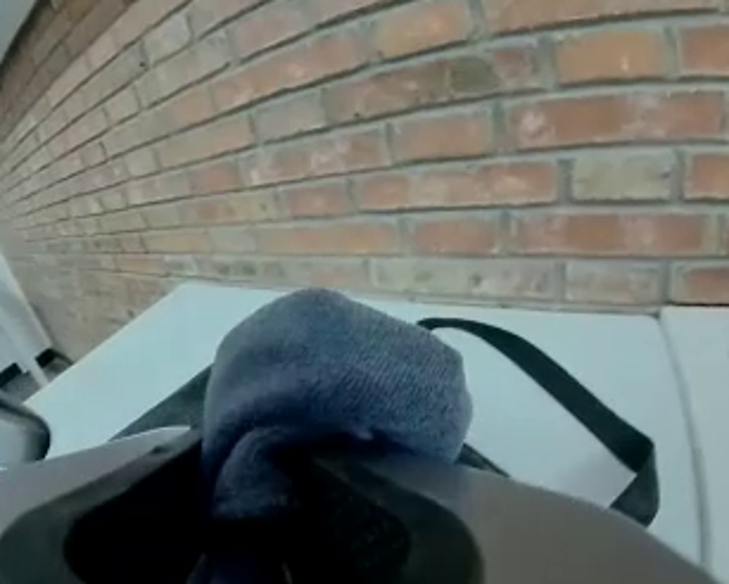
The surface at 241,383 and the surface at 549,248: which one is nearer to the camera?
the surface at 241,383

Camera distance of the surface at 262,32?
37.7 cm

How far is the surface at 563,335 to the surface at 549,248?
9.9 cm

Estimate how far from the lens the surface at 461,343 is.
43.7 cm

